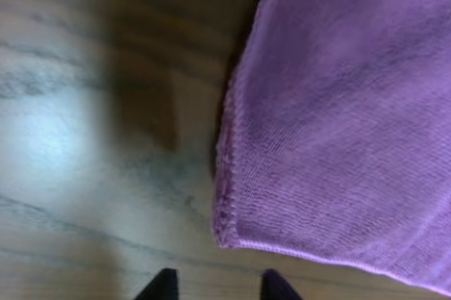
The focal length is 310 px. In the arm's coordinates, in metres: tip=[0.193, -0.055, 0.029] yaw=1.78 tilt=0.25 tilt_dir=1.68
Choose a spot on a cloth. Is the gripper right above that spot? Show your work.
Cloth: at (369, 159)
Going straight down, the gripper lands at: (189, 206)
Offset right in the image ≈ 0.080 m
Offset up in the image ≈ 0.017 m
Image right, in the arm's axes = (cos(yaw), sin(yaw)) = (cos(1.78), sin(1.78)) = (-0.208, 0.978)
Image up, in the arm's axes = (-sin(yaw), cos(yaw)) = (-0.978, -0.208)
Move = offset right · image right + offset up · image up = 0.080 · (-0.208, 0.978) + 0.017 · (-0.978, -0.208) = (-0.033, 0.075) m
New position = tip + move = (0.193, -0.055) + (-0.033, 0.075) = (0.160, 0.020) m
Length of the move = √((-0.033)² + 0.075²) = 0.082 m
Lined up (within 0.02 m)? 0.082 ≥ 0.02, so no
